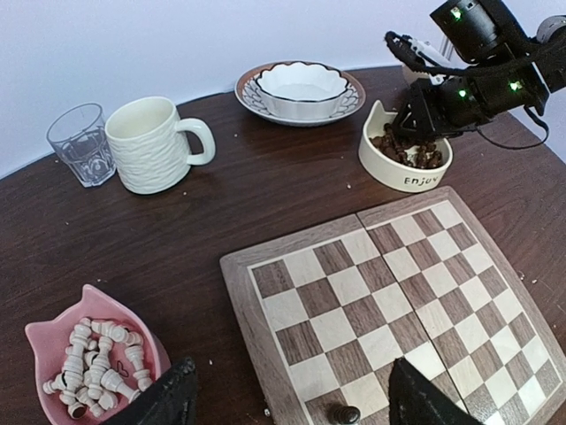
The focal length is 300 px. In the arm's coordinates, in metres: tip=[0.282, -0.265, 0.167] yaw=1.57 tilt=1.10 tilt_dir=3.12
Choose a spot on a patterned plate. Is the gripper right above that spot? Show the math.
Patterned plate: pixel (246, 88)
Where the gripper would land: (286, 402)
Gap right in the picture: about -0.070 m
Gap up in the picture: about 0.413 m
Picture right, in the arm's axes = (cos(yaw), sin(yaw)) = (cos(1.57), sin(1.57)) = (0.001, 1.000)
Picture up, in the arm's axes = (-sin(yaw), cos(yaw)) = (-1.000, 0.001)
Move = gap right * picture right + gap up * picture up = -0.070 * (0.001, 1.000) + 0.413 * (-1.000, 0.001) = (-0.413, -0.070) m
Goal = tip + move = (0.282, -0.265) + (-0.413, -0.070) = (-0.131, -0.335) m
Distance to move = sqrt((-0.413)^2 + (-0.070)^2) = 0.419 m
Lined up (within 0.02 m)? 0.419 >= 0.02, so no
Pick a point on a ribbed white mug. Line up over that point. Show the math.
Ribbed white mug: pixel (148, 143)
Where the gripper would land: (286, 402)
Gap right in the picture: about -0.155 m
Gap up in the picture: about 0.228 m
Picture right, in the arm's axes = (cos(yaw), sin(yaw)) = (cos(1.57), sin(1.57)) = (0.001, 1.000)
Picture up, in the arm's axes = (-sin(yaw), cos(yaw)) = (-1.000, 0.001)
Move = gap right * picture right + gap up * picture up = -0.155 * (0.001, 1.000) + 0.228 * (-1.000, 0.001) = (-0.228, -0.155) m
Goal = tip + move = (0.282, -0.265) + (-0.228, -0.155) = (0.054, -0.420) m
Distance to move = sqrt((-0.228)^2 + (-0.155)^2) = 0.276 m
Lined up before the move (within 0.02 m)? 0.276 >= 0.02, so no
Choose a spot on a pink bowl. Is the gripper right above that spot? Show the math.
Pink bowl: pixel (48, 336)
Where the gripper would land: (286, 402)
Gap right in the picture: about -0.211 m
Gap up in the picture: about 0.020 m
Picture right, in the arm's axes = (cos(yaw), sin(yaw)) = (cos(1.57), sin(1.57)) = (0.001, 1.000)
Picture up, in the arm's axes = (-sin(yaw), cos(yaw)) = (-1.000, 0.001)
Move = gap right * picture right + gap up * picture up = -0.211 * (0.001, 1.000) + 0.020 * (-1.000, 0.001) = (-0.020, -0.211) m
Goal = tip + move = (0.282, -0.265) + (-0.020, -0.211) = (0.262, -0.476) m
Distance to move = sqrt((-0.020)^2 + (-0.211)^2) = 0.212 m
Lined up (within 0.02 m)? 0.212 >= 0.02, so no
